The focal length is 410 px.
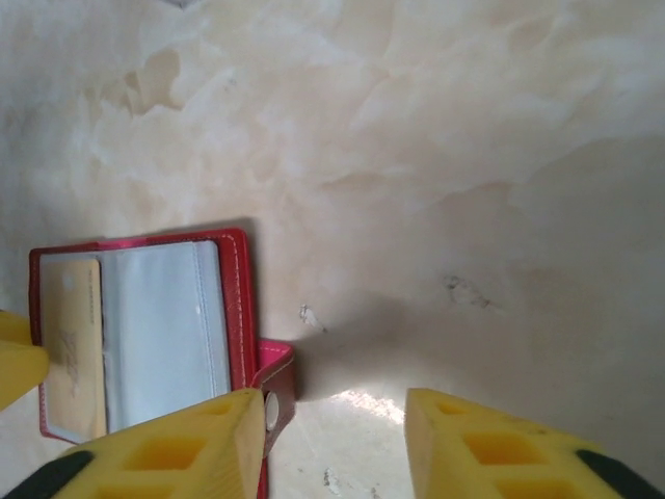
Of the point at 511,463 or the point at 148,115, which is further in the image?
the point at 148,115

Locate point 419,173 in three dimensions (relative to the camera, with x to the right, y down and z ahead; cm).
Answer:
(2.5, -2.3, 11.7)

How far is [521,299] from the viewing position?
104 millimetres

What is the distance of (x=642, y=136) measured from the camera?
9.0 cm

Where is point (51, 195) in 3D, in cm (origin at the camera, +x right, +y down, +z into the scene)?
(-16.1, -3.3, 23.2)

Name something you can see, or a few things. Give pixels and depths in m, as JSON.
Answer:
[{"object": "holder", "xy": [237, 301], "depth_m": 0.148}]

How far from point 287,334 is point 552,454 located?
3.74 inches

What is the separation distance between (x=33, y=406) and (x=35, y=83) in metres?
0.195

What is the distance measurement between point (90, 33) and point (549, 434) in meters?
0.255

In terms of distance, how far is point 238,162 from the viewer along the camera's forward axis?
0.154m

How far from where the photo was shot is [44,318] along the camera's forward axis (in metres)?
0.218

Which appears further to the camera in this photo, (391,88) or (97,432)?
(97,432)

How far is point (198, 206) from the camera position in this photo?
0.166 m

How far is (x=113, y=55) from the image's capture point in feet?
0.645

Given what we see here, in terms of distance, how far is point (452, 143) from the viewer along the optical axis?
0.367 feet

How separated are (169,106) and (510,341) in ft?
0.526

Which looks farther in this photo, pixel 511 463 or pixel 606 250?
pixel 606 250

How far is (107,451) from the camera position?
2.53 inches
